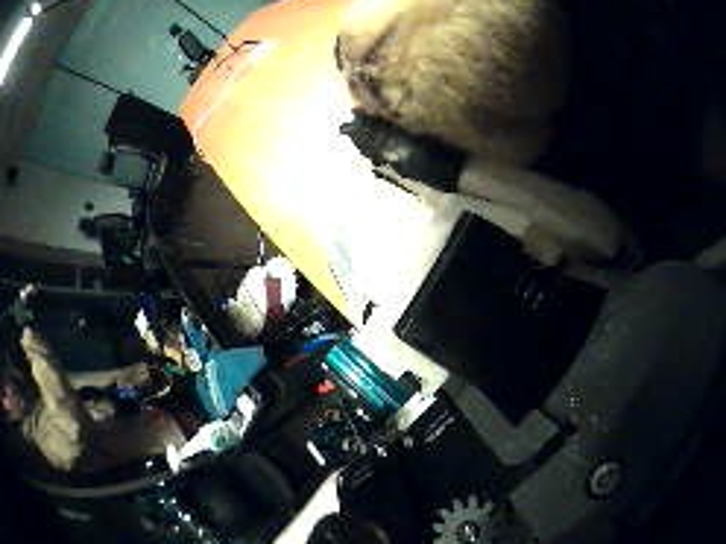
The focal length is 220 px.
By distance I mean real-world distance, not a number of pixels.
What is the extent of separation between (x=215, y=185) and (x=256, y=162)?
193.5 cm

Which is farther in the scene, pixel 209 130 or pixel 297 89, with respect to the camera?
pixel 209 130

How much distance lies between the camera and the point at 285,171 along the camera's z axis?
611mm

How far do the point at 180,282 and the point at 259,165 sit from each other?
539mm

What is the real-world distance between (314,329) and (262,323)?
29.6 cm

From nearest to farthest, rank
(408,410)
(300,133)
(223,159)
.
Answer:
(408,410) < (300,133) < (223,159)

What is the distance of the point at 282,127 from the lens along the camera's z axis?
2.054 ft

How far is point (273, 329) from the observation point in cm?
116.0

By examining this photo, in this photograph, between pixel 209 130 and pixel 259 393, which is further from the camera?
pixel 209 130

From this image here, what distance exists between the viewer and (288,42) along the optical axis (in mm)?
653

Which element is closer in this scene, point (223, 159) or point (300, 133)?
point (300, 133)

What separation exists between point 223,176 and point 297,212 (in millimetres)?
464

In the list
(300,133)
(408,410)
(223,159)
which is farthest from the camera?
(223,159)

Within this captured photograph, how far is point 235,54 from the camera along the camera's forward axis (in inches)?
33.38

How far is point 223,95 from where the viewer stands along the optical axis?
0.821 m

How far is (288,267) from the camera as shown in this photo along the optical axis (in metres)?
1.176

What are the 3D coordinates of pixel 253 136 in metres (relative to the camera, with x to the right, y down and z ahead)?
(-0.424, -0.520, 0.684)

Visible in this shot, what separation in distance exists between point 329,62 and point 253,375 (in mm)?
1041

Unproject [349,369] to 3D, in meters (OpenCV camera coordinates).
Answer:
(-0.032, 0.260, 0.563)

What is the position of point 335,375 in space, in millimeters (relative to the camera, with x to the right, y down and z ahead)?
(-72, 287, 580)

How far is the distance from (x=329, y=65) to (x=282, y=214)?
0.574 meters

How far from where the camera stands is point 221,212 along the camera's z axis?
1.935 meters

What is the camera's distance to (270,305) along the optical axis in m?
1.138
